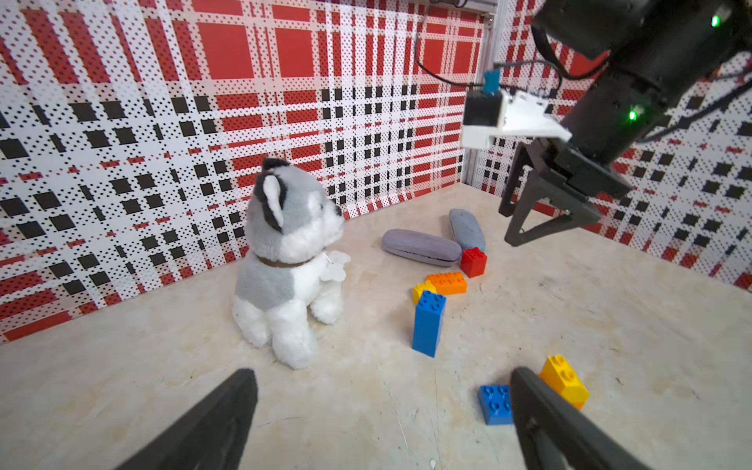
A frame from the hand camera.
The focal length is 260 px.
The small yellow brick @ 557,374 has a depth from the camera of 10.8 in.
With respect to the gripper tips, the lateral displacement of the lilac-grey case @ 421,247 is 3.2 in right.
Centering the tool tip on the small yellow brick @ 557,374 calls for a sideways translation of 7.2 in right.
Distance from the claw tips to the plush dog is estimated at 10.0 in.
